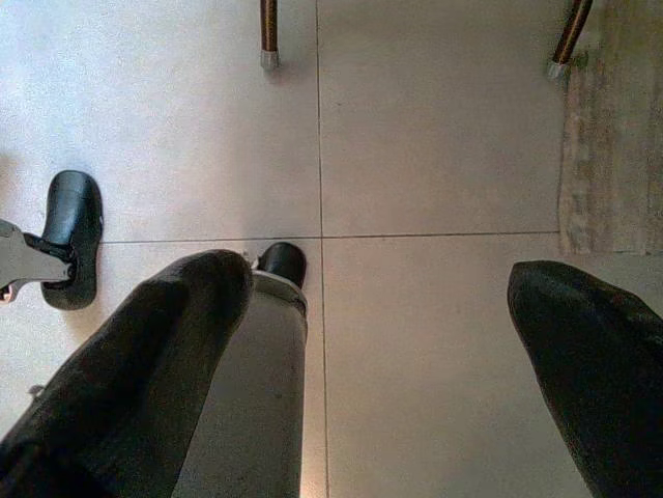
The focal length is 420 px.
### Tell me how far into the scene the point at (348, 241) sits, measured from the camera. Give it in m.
Estimated at 0.620 meters.

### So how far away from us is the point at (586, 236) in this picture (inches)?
The depth is 25.3 inches.

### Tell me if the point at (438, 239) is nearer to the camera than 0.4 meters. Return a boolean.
false

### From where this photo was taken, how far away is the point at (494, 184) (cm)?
Depth: 62.6 centimeters.

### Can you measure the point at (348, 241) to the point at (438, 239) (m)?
Just about 0.136 meters.

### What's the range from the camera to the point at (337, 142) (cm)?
Approximately 60.8 centimeters.

